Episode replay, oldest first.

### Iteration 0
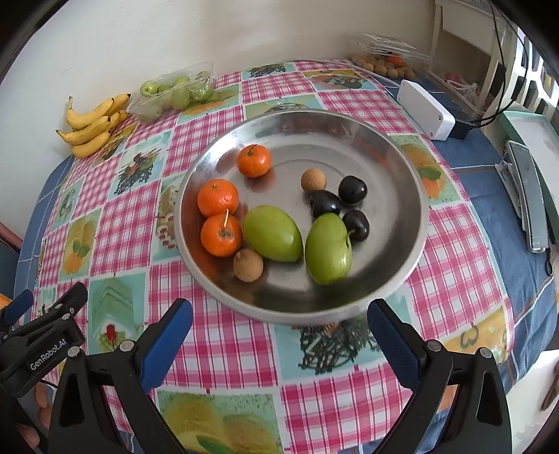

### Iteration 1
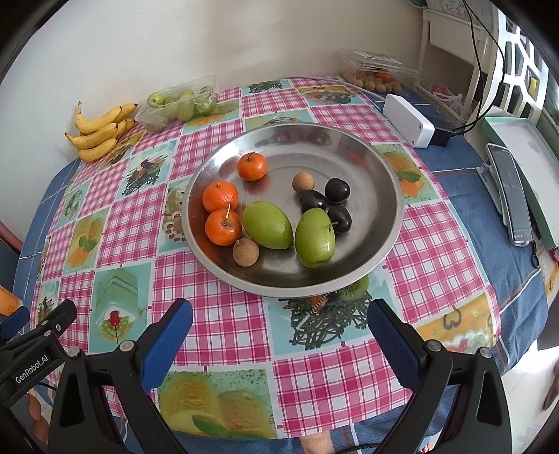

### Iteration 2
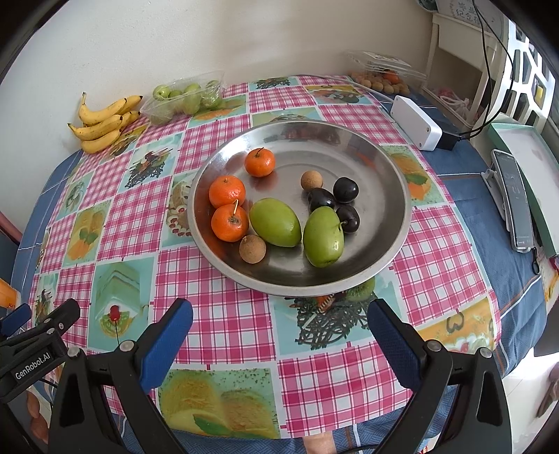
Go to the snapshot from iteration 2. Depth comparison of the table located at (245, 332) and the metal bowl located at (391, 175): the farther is the metal bowl.
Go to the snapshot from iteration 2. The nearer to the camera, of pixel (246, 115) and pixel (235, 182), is pixel (235, 182).
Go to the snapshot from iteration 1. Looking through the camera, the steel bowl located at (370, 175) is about 0.231 metres away.
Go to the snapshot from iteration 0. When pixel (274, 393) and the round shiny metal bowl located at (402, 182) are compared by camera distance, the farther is the round shiny metal bowl located at (402, 182).
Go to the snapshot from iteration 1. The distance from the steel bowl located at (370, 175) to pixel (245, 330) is 0.218 metres.
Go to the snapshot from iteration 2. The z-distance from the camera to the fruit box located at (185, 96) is 0.322 metres.
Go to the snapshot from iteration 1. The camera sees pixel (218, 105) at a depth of 0.400 metres.
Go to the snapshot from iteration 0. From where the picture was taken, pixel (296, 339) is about 0.157 metres away.
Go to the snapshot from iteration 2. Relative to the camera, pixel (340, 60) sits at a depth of 0.390 metres.
